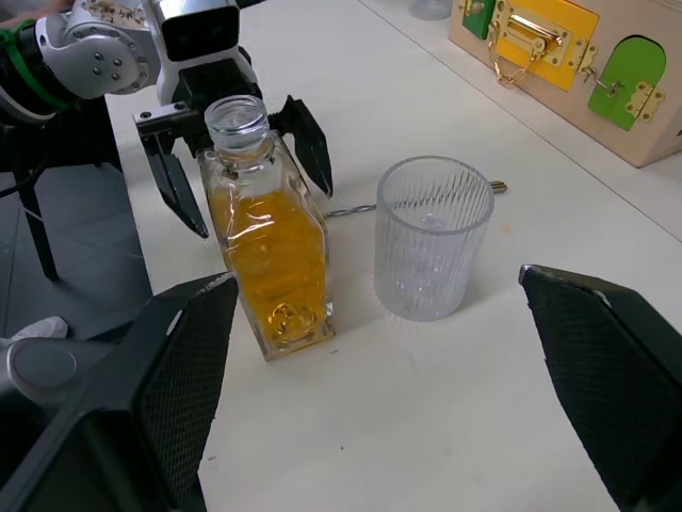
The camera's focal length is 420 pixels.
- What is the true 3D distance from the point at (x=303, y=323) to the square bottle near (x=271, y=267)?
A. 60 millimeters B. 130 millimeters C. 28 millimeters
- A. 60 millimeters
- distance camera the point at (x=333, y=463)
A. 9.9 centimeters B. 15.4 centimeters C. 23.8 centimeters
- C. 23.8 centimeters
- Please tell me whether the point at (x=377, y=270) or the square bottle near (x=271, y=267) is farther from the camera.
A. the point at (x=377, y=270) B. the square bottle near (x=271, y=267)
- A. the point at (x=377, y=270)
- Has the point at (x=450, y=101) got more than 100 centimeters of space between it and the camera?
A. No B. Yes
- A. No
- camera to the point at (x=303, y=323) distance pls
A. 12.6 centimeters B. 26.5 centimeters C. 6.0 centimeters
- B. 26.5 centimeters
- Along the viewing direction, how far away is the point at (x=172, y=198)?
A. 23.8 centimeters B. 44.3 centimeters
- A. 23.8 centimeters
